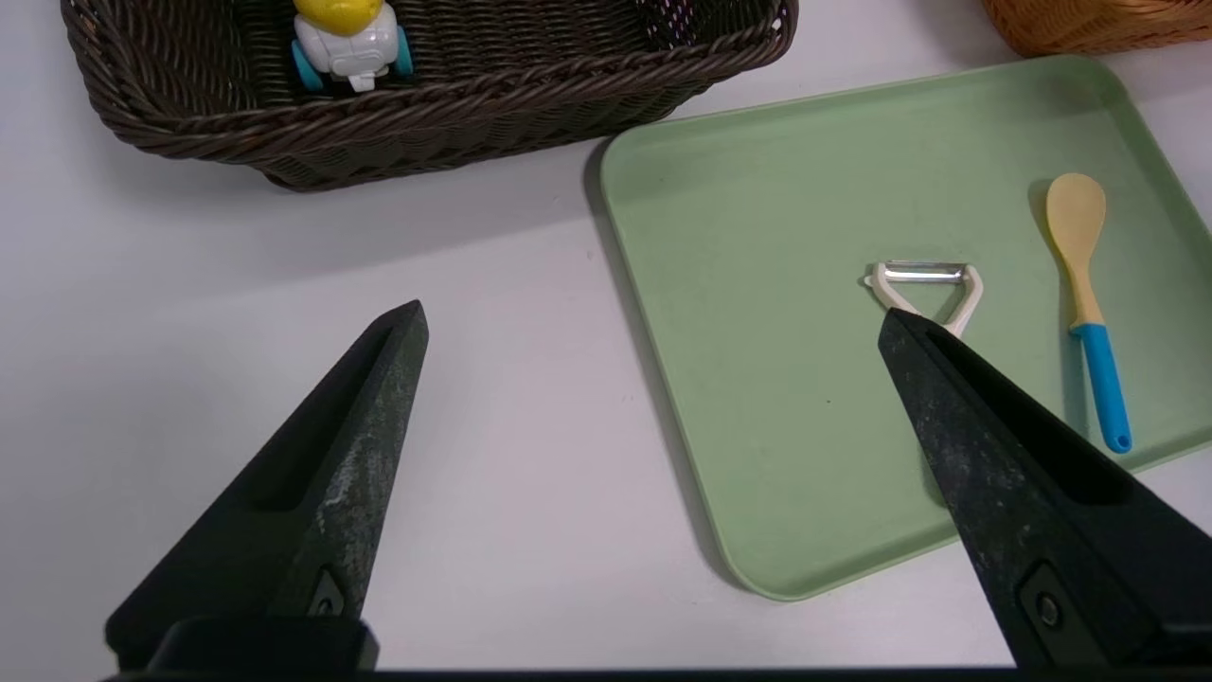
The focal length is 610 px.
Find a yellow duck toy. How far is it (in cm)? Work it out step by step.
Pixel: (351, 44)
Edge pixels: (292, 45), (407, 45)
Apparent size = 407 - 292 = 115 px
Actual size ~ 5.6 cm
Depth = focal length * actual size / apparent size = 610 * 5.6 / 115 = 29.7 cm
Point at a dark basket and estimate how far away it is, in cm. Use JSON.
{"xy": [544, 72], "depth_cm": 25.5}
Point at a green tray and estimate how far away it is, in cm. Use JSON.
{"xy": [776, 195], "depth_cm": 37.1}
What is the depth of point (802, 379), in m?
0.34
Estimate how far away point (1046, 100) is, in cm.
42.3
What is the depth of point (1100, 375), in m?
0.34
